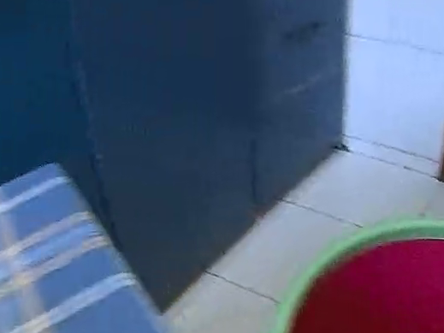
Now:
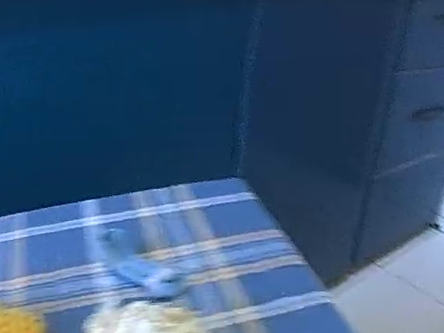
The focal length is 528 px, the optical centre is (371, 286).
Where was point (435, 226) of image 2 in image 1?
[341, 146]
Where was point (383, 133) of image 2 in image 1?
[253, 65]
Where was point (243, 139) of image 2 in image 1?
[90, 113]
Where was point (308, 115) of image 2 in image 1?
[158, 69]
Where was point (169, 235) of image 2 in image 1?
out of view
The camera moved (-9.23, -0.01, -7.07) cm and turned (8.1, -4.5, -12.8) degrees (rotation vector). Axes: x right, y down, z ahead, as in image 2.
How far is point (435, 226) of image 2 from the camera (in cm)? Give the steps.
Same point in image 1: (341, 146)
Lens distortion: small
Corrected for the turn = (341, 146) rotated by (-8.1, 4.5, 12.8) degrees = (405, 224)
Shift in x = 405 - 435 = -30 px
Pixels from centre = 405 - 371 = 34 px
Depth = (focal length * move right - pixels from centre * move ahead) / shift = (528 * (-9.23) - 34 * (-7.07)) / (-30) = (-4873.44 - (-240.38)) / (-30) = -4633.06 / (-30) = 154.4 cm
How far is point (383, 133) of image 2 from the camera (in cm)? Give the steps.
Same point in image 1: (253, 65)
Lens distortion: too large to triangulate
Estimated depth ≈ 106.8 cm
